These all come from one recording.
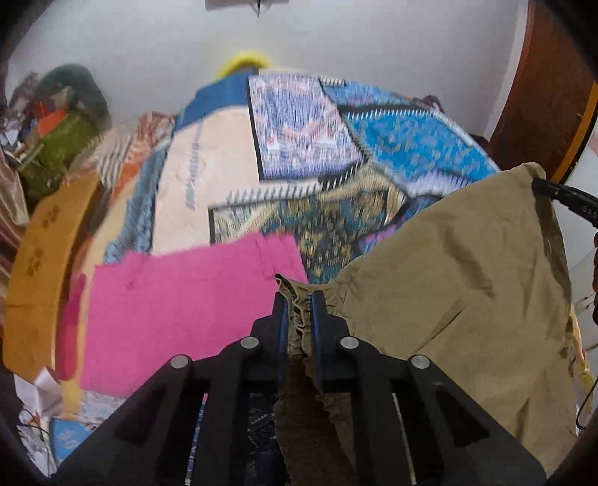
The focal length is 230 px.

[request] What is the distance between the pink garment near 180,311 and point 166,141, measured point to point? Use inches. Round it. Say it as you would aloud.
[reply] fourteen inches
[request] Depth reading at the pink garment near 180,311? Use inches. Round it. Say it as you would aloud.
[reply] seven inches
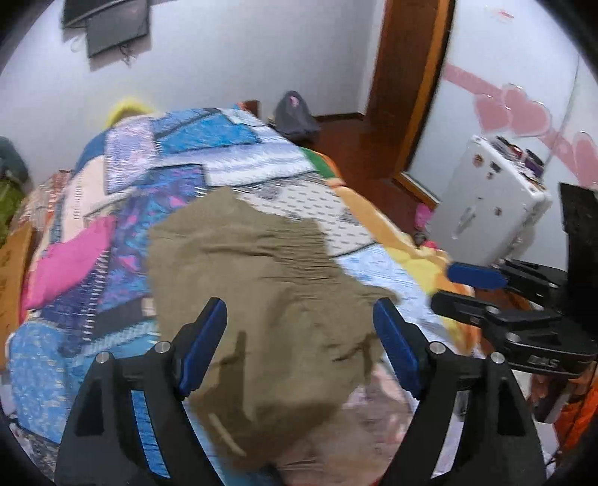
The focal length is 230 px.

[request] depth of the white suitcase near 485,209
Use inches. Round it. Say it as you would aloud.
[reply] twenty-five inches
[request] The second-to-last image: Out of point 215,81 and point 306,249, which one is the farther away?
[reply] point 215,81
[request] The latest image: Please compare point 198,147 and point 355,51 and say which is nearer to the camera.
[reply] point 198,147
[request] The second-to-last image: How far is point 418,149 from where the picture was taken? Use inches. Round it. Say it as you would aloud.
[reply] twelve inches
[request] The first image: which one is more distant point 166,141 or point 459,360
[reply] point 166,141
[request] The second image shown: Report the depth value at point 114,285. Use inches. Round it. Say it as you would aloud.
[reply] nine inches
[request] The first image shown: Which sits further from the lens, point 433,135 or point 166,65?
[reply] point 166,65
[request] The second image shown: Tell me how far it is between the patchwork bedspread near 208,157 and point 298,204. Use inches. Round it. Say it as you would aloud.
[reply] eight inches
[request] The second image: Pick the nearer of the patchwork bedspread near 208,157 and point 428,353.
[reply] point 428,353
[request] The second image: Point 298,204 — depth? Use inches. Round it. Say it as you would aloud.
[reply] sixteen inches
